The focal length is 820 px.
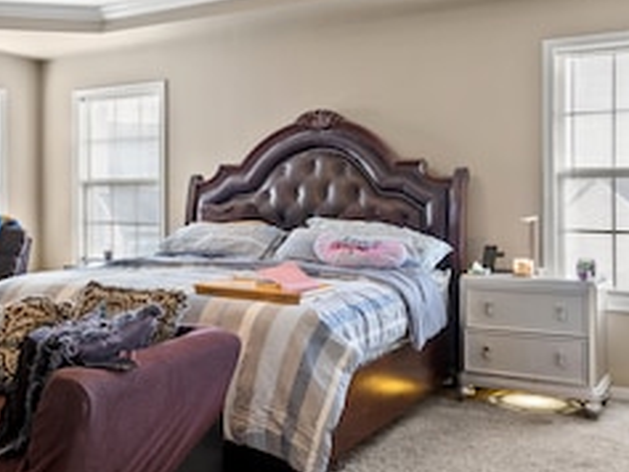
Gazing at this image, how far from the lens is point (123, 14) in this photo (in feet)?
19.1

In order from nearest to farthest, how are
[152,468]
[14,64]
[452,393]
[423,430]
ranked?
[152,468], [423,430], [452,393], [14,64]

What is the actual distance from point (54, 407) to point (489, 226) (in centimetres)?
365

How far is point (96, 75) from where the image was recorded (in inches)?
259

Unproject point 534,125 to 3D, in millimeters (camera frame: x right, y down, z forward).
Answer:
(1289, -673, 5169)

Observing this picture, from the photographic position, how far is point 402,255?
15.3ft

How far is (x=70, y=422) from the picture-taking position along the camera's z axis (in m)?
2.16

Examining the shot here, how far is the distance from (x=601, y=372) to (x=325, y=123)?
2.25 m

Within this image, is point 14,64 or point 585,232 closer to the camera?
point 585,232

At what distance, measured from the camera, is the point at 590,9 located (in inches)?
197

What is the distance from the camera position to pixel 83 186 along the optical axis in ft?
22.1

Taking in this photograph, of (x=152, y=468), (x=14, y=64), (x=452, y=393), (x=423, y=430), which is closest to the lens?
(x=152, y=468)

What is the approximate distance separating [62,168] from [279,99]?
7.07 ft

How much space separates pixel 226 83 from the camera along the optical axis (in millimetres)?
6080

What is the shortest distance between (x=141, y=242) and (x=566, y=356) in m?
3.39

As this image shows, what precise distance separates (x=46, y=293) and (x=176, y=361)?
1497mm

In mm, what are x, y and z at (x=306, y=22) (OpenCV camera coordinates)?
(-79, -1489, 5683)

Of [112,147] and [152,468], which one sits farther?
[112,147]

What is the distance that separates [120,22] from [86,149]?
1.32 metres

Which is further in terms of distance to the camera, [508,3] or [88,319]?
[508,3]

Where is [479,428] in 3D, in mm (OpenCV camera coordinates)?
(804, 971, 4377)

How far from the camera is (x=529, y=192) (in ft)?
17.1

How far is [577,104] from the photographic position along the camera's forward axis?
16.9 ft
